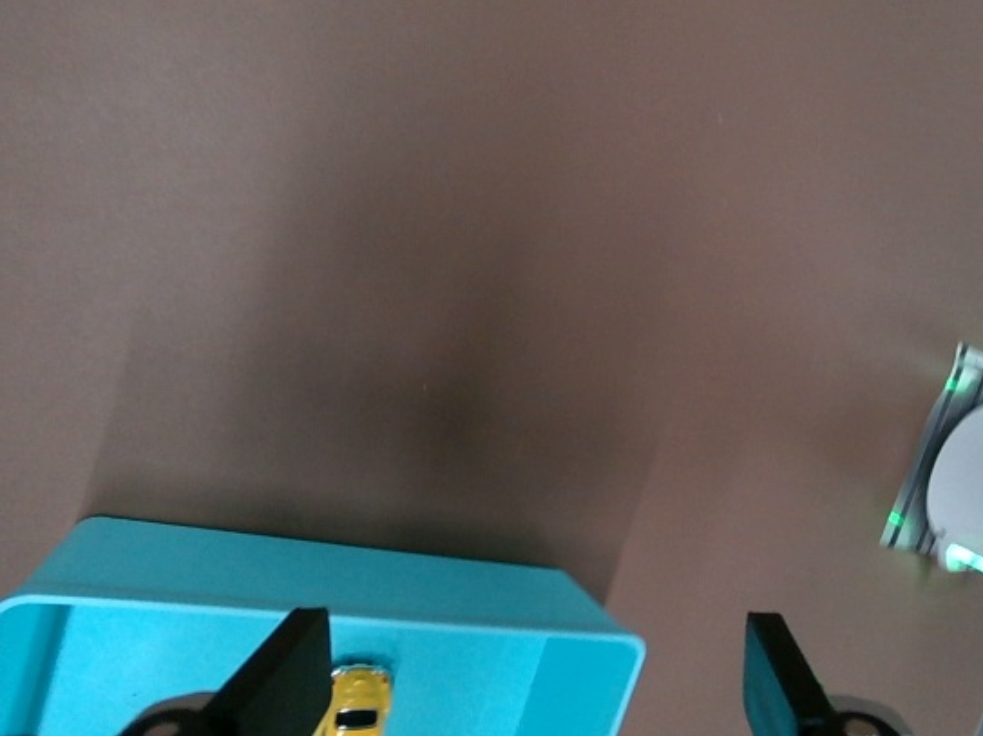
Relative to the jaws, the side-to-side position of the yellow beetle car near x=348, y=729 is 13.7 centimeters to the left.
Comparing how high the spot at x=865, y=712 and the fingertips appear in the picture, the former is lower.
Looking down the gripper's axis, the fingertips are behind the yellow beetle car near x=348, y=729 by 25.3 centimeters.
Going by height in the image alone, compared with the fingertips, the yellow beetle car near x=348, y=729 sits lower.
